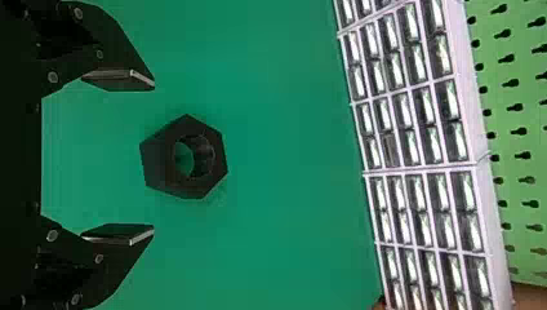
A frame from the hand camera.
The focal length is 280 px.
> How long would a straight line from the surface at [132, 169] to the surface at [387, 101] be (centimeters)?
about 50.2 centimeters
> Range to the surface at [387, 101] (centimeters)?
about 58.7 centimeters
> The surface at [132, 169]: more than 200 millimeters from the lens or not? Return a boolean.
true
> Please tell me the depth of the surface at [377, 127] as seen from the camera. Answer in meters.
about 0.609 meters
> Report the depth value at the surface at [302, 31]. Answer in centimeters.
about 55.9 centimeters
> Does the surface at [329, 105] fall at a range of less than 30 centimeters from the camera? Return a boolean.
false
